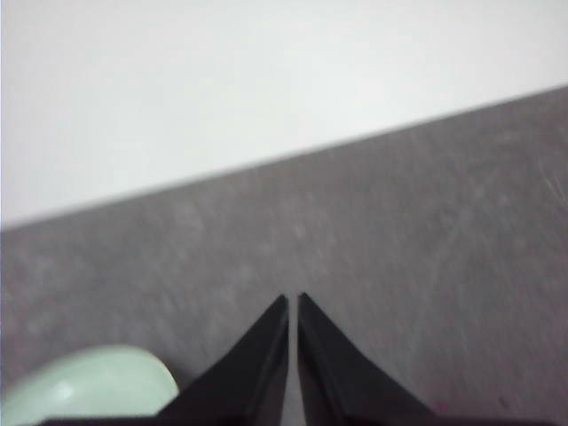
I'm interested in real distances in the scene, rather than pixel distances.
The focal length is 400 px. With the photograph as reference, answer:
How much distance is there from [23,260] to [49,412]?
391 millimetres

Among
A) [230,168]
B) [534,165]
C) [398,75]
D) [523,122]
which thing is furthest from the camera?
[230,168]

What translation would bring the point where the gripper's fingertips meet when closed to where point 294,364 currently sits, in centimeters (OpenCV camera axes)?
(0.1, 9.0, 19.1)

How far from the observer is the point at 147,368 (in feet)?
1.083

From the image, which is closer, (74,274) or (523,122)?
(74,274)

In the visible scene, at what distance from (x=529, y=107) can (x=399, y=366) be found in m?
0.536

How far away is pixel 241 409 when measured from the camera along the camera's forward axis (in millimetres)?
68

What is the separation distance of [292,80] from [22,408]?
1.843 ft

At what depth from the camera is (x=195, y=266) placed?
1.580 feet

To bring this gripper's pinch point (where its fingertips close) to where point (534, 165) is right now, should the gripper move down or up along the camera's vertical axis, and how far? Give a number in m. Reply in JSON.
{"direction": "up", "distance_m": 0.085}

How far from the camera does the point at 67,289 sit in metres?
0.518

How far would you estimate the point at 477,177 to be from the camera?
489 mm

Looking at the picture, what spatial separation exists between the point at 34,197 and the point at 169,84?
0.367 m

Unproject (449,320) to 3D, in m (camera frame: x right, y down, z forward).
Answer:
(0.122, 0.084, 0.310)

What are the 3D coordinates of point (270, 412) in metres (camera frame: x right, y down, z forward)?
(-0.004, 0.043, 0.087)

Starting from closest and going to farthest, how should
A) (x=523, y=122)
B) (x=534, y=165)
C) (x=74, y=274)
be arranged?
(x=534, y=165)
(x=74, y=274)
(x=523, y=122)

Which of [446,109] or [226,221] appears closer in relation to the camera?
[226,221]

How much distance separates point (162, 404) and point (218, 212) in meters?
0.332

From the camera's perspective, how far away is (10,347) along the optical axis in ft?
1.430

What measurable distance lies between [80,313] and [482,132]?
1.945 ft

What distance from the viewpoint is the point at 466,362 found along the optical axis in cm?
27.5

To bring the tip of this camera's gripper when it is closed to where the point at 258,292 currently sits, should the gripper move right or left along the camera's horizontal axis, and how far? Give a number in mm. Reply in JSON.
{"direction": "left", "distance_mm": 34}

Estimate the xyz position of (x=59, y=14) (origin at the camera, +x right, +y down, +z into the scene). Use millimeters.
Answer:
(-358, -305, 618)

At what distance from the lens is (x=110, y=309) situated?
45.1 cm

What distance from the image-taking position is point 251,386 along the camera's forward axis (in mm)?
74

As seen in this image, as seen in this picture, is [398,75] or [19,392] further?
[398,75]

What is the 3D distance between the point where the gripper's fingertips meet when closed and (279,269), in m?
0.311
